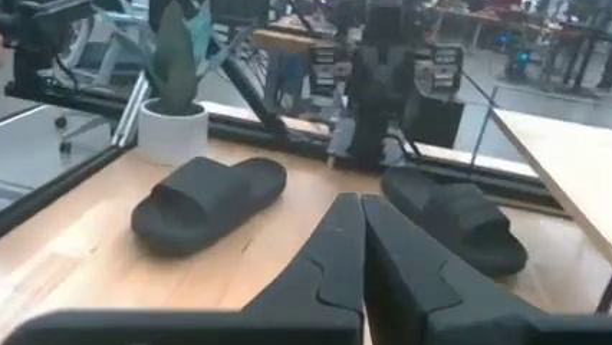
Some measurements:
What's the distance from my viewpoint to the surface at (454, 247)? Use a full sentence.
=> The estimated depth of the surface at (454, 247) from the camera is 548 mm.
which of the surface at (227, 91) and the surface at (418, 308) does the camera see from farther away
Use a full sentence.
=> Of the surface at (227, 91) and the surface at (418, 308), the more remote from the camera is the surface at (227, 91).
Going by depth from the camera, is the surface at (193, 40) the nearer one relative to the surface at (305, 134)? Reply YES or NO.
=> YES.
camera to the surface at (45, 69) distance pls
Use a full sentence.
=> Relative to the camera, the surface at (45, 69) sits at a depth of 822 mm.
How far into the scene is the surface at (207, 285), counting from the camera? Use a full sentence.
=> From where the picture was taken, the surface at (207, 285) is about 448 mm away.
